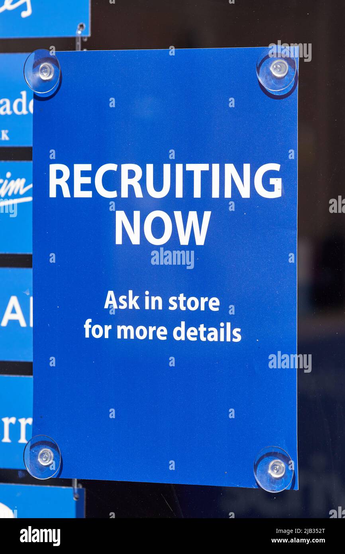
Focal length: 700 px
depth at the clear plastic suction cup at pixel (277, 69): 66.1 centimetres
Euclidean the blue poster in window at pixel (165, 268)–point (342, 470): 25.5 centimetres
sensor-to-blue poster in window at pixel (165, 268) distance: 67.1 centimetres
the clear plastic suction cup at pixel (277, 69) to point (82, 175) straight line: 20.9 centimetres
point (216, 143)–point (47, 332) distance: 24.4 centimetres
